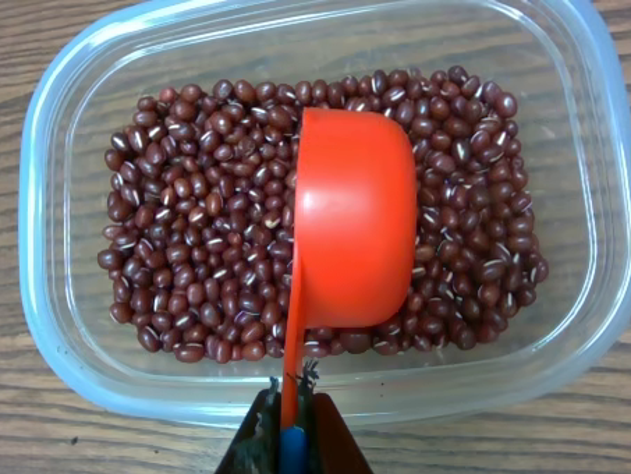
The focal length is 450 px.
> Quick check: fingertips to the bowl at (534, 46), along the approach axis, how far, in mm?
Something like 124 mm.
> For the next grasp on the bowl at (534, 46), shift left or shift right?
My answer: right.
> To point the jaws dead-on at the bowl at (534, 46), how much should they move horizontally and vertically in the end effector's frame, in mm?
It's 90 mm to the right and 70 mm up.
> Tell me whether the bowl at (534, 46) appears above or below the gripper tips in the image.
The bowl at (534, 46) appears above the gripper tips in the image.
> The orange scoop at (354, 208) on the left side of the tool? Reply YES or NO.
NO.
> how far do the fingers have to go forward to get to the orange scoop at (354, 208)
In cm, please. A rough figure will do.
Looks like 2 cm.
